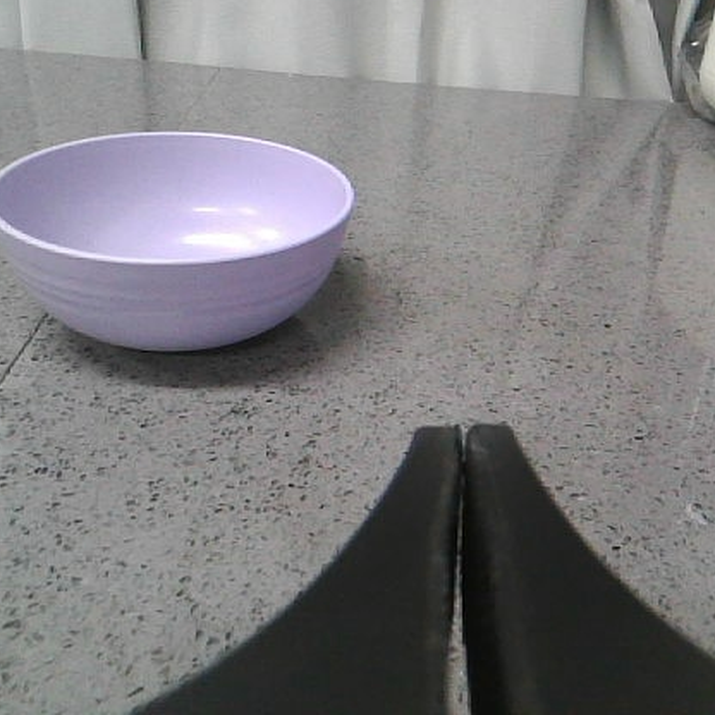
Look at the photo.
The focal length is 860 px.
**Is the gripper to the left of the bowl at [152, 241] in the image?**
no

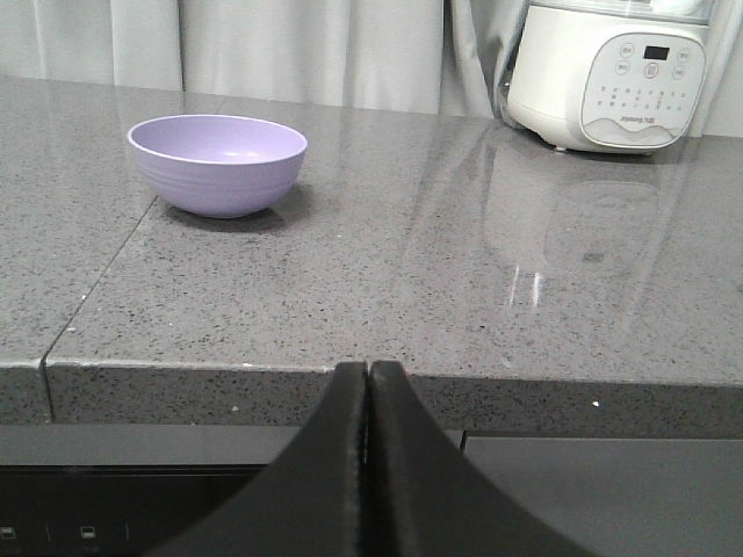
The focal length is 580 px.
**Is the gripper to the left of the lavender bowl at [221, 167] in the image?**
no

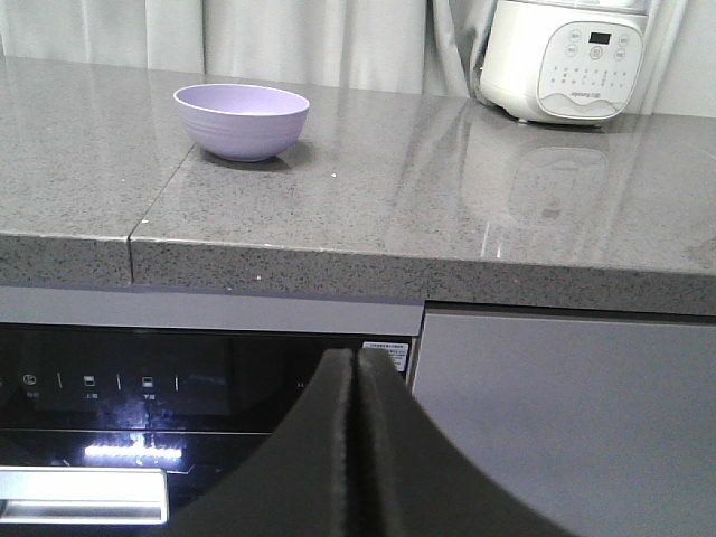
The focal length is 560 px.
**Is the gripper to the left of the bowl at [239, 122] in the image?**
no

